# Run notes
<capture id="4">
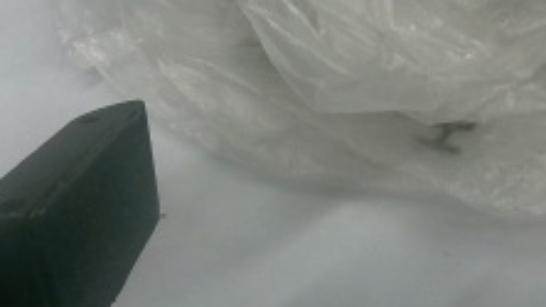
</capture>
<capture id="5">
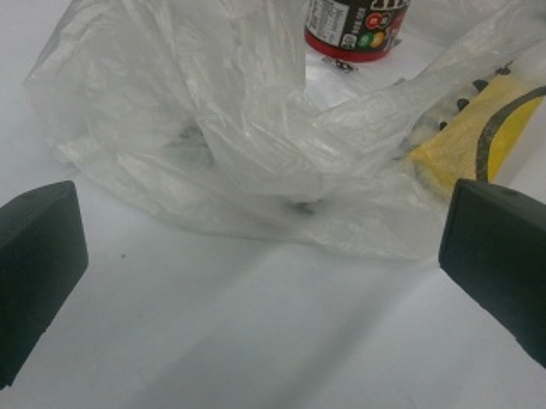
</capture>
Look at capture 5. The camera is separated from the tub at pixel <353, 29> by 24.9 centimeters.
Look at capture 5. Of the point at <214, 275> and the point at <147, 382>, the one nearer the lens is the point at <147, 382>.
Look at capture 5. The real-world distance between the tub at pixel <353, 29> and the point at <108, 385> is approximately 24.4 centimeters.
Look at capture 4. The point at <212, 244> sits 14.6 centimeters from the camera.
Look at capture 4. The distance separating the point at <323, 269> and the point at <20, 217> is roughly 8.7 centimeters.
